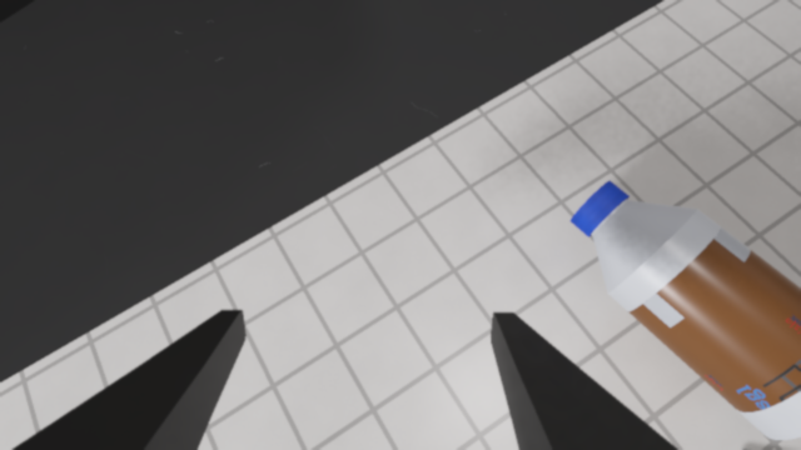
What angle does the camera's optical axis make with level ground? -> 66°
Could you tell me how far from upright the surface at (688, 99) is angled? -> 90°
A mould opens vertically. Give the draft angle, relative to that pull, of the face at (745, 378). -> 29°
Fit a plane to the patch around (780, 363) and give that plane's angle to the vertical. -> 58°
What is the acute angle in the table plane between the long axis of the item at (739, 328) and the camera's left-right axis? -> 49°
